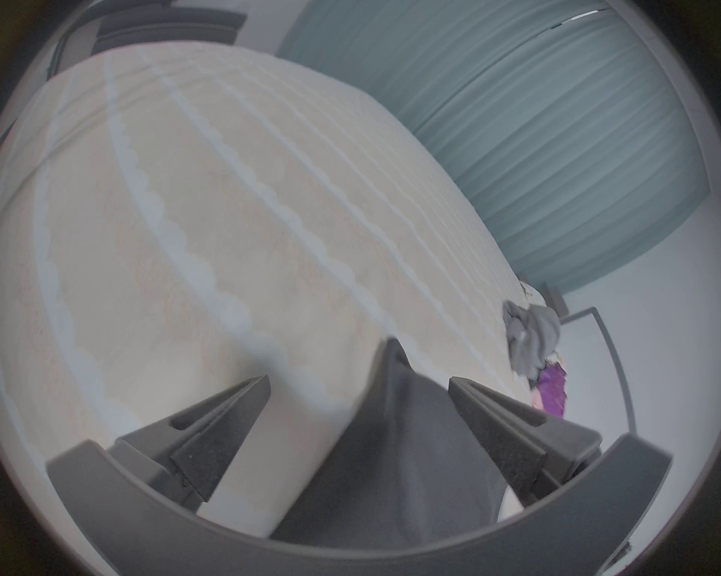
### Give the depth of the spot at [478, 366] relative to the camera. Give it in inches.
9.1 inches

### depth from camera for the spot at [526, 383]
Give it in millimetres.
388 millimetres

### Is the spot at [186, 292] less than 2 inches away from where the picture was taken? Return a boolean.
false

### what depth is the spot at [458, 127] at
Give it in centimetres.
94.1 centimetres

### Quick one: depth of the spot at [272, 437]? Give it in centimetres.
7.6 centimetres

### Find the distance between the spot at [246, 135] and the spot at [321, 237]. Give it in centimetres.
13.7 centimetres

